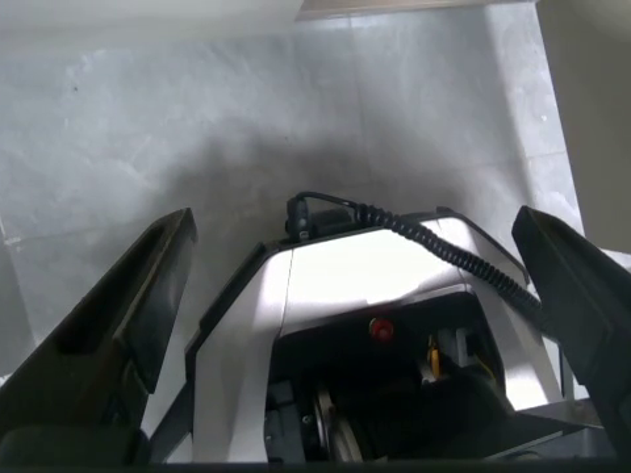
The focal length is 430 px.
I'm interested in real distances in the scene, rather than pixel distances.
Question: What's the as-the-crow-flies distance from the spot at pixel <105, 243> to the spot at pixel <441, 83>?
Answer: 60.6 centimetres

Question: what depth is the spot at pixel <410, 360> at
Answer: 54.9 centimetres

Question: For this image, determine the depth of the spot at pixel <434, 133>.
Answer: 74.3 centimetres

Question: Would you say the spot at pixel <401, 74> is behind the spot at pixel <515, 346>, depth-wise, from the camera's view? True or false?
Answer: true

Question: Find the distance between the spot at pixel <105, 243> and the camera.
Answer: 65.2 centimetres

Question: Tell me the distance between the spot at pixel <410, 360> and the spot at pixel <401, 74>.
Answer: 46.4 centimetres

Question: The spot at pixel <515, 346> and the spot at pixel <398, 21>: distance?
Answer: 53.5 centimetres

